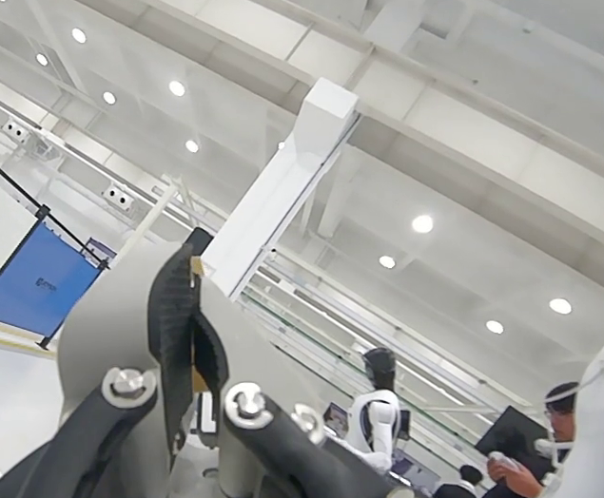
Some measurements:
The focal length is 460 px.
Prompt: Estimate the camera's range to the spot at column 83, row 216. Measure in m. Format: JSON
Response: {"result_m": 6.808}

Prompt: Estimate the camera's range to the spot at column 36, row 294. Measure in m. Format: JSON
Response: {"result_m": 3.755}

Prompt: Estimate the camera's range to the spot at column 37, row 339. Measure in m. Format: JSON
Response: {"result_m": 4.198}

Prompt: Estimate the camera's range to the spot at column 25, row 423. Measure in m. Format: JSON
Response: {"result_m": 2.333}

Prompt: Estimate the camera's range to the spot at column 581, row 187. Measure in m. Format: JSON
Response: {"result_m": 5.421}

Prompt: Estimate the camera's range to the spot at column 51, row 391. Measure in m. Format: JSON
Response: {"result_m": 3.168}

